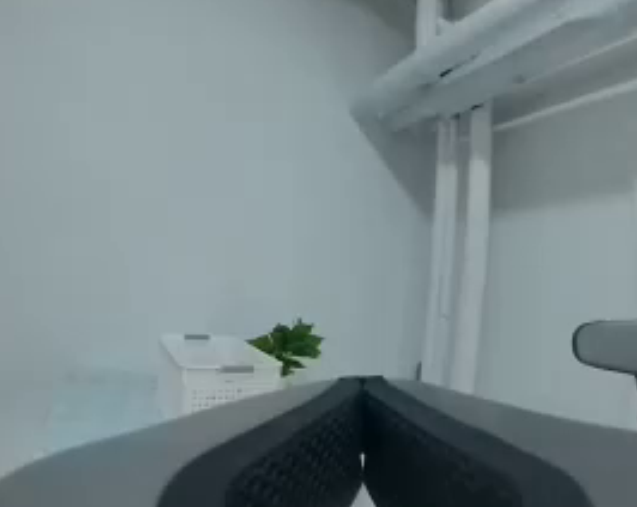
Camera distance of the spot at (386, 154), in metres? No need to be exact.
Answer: 1.72 metres, roughly.
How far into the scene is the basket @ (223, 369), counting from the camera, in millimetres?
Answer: It's roughly 818 millimetres from the lens.
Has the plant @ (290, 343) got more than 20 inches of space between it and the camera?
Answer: yes
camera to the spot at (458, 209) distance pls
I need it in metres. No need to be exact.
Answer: The spot at (458, 209) sits about 1.42 metres away.
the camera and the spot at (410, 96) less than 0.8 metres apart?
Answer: no
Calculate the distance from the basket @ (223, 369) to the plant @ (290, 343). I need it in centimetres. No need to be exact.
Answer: I get 40 centimetres.
